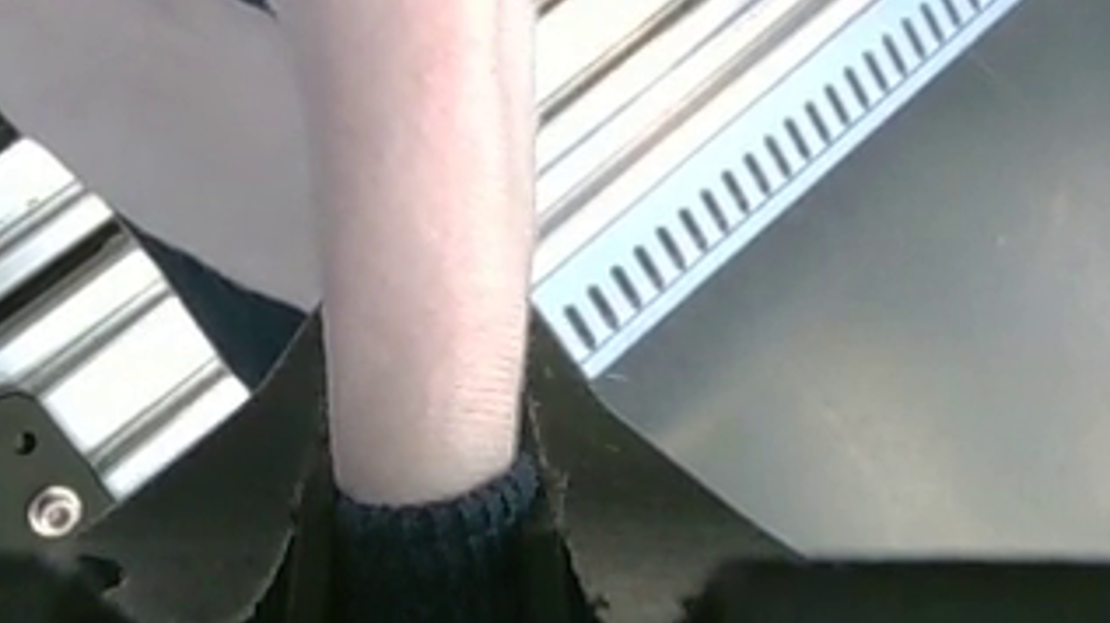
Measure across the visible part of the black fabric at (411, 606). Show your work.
Actual size ≈ 1.2 cm
Endpoints: (335, 602), (520, 613)
Size in pixels = √((520 − 335)² + (613 − 602)²) = 185 px
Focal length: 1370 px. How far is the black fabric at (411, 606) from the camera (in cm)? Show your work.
Depth = focal length × actual size / size in pixels = 1370 × 1.2 / 185 = 8.9 cm
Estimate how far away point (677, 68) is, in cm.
47.3
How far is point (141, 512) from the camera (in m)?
0.085
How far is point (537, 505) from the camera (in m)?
0.094
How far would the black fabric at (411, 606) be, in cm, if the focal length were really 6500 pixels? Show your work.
Depth = focal length × actual size / size in pixels = 6500 × 1.2 / 185 = 42.2 cm
